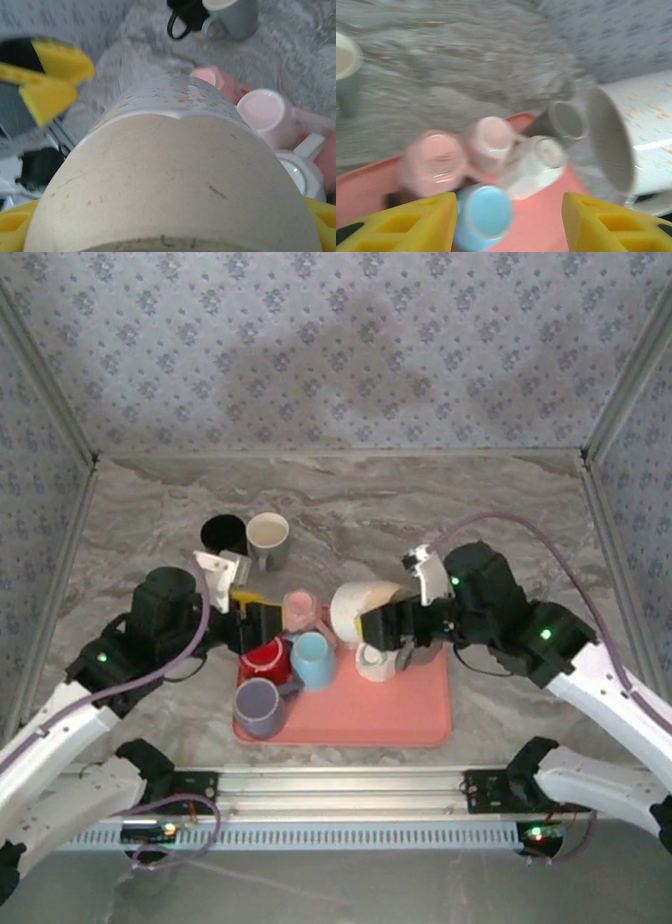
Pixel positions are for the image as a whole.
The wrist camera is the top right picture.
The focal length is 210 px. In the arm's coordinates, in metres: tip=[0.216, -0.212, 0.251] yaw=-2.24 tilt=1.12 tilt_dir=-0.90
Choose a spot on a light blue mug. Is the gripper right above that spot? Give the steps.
Light blue mug: at (486, 212)
Spot straight below the gripper: (432, 246)
Offset right in the picture ≈ 0.037 m
Offset up in the picture ≈ 0.026 m
Picture right, in the arm's axes = (cos(yaw), sin(yaw)) = (cos(-2.24), sin(-2.24)) = (-0.620, -0.784)
Picture up, in the arm's axes = (-sin(yaw), cos(yaw)) = (0.784, -0.620)
Move = offset right × picture right + offset up × picture up = 0.037 × (-0.620, -0.784) + 0.026 × (0.784, -0.620) = (-0.003, -0.045) m
Target = tip + move = (0.216, -0.212) + (-0.003, -0.045) = (0.213, -0.257) m
Distance to move = √((-0.003)² + (-0.045)²) = 0.045 m
Lined up (within 0.02 m)? 0.045 ≥ 0.02, so no
